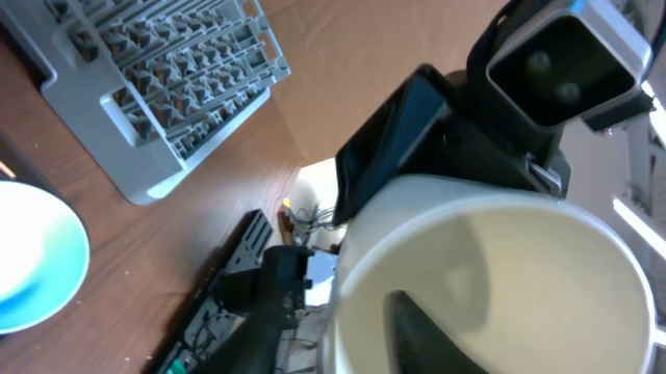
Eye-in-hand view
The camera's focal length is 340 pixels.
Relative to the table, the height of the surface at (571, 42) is 43.7 cm.
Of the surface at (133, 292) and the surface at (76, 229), the surface at (133, 292) is lower.
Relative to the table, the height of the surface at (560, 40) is 43.5 cm.
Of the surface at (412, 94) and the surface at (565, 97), the surface at (565, 97) is higher.
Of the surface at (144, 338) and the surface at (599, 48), the surface at (144, 338) is lower.
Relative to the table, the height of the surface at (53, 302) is 4.1 cm.
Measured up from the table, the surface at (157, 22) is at 3.2 cm.
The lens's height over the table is 38.2 cm.
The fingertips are 34.2 cm off the table.
